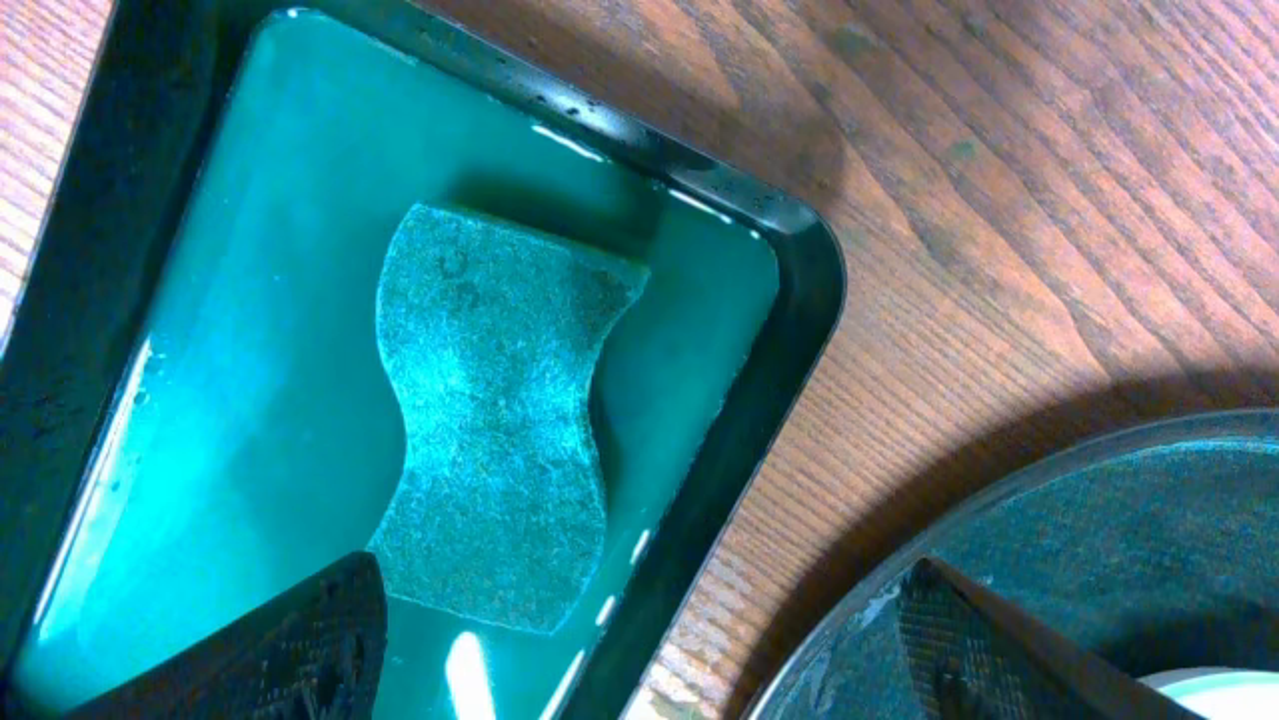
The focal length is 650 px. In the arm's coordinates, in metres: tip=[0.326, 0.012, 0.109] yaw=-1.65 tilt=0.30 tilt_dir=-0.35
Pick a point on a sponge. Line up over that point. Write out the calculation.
Sponge: pixel (490, 409)
Spot straight below the gripper: (610, 407)
Error right in the picture ≈ -0.034 m
Error up in the picture ≈ 0.005 m
Picture right, in the arm's axes = (cos(yaw), sin(yaw)) = (cos(-1.65), sin(-1.65)) = (-0.079, -0.997)
Picture up, in the arm's axes = (-sin(yaw), cos(yaw)) = (0.997, -0.079)
Move = error right × picture right + error up × picture up = -0.034 × (-0.079, -0.997) + 0.005 × (0.997, -0.079) = (0.008, 0.034) m
Goal = tip + move = (0.326, 0.012) + (0.008, 0.034) = (0.334, 0.046) m
Length of the move = √(0.008² + 0.034²) = 0.035 m
Lined up before the move (within 0.02 m)? 0.035 ≥ 0.02, so no
